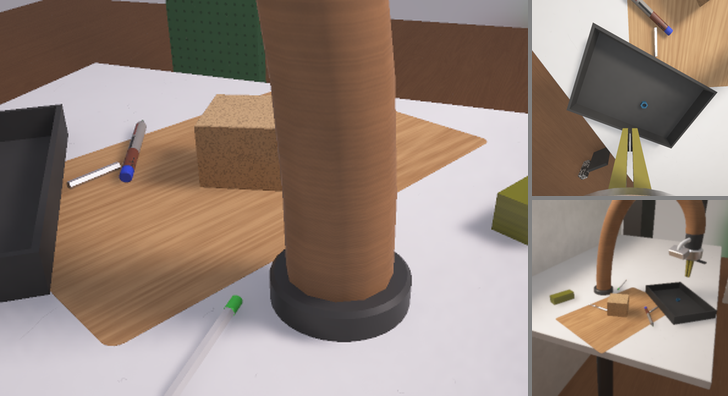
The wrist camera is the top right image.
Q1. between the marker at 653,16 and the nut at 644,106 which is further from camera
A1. Farther: the nut

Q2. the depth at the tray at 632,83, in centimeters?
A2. Looks like 23.3 cm.

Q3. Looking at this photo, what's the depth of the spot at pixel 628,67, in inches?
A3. Around 8.6 in.

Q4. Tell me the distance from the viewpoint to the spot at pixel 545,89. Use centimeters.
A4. Close to 117.1 cm.

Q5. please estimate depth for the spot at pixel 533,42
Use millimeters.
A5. I'd estimate 198 mm.

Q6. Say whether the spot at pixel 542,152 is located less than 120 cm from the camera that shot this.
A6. no

